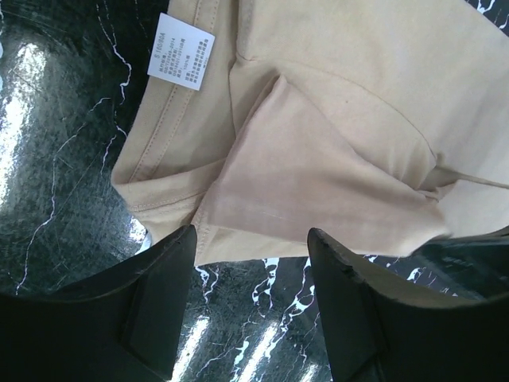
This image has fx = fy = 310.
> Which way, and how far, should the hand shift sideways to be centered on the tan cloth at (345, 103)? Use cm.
right by 6.6 cm
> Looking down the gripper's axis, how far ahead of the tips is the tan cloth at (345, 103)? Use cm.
around 11.3 cm
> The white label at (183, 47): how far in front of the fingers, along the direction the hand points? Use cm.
around 8.1 cm
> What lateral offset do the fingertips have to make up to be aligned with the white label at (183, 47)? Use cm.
left by 3.7 cm
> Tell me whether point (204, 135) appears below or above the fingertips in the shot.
above
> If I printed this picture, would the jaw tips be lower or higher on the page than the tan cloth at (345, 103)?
lower
